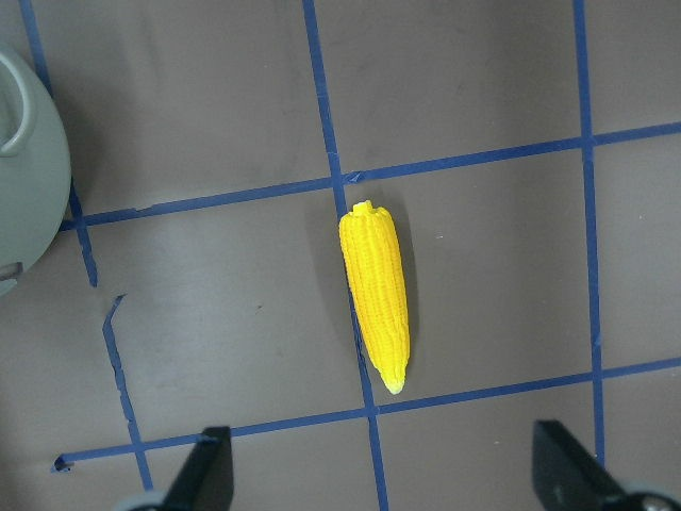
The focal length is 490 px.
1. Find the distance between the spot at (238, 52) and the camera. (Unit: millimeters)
436 mm
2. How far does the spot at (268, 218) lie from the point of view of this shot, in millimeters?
469 mm
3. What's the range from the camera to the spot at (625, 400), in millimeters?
520 mm
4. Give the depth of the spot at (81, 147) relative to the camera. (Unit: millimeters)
449 mm
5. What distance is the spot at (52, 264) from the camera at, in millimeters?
471 mm
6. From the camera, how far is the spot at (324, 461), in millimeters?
525 mm
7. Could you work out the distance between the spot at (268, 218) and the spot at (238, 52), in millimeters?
149 mm
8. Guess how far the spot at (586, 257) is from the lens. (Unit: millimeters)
485 mm
